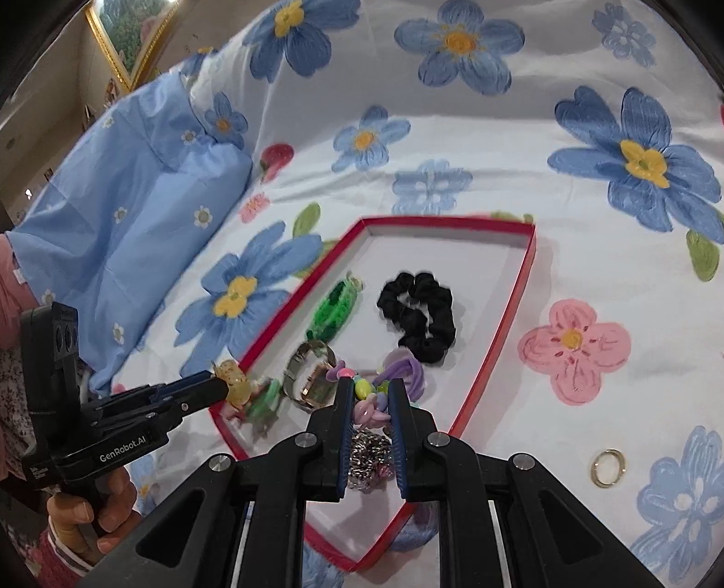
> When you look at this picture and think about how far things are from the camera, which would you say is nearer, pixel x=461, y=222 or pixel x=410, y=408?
pixel x=410, y=408
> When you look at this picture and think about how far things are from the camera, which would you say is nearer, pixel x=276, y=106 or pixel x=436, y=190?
pixel x=436, y=190
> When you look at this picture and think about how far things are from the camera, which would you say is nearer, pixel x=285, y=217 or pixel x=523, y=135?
pixel x=523, y=135
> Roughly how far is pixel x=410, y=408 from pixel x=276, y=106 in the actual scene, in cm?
58.3
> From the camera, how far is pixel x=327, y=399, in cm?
21.5
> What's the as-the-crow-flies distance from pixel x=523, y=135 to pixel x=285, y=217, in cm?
38.7
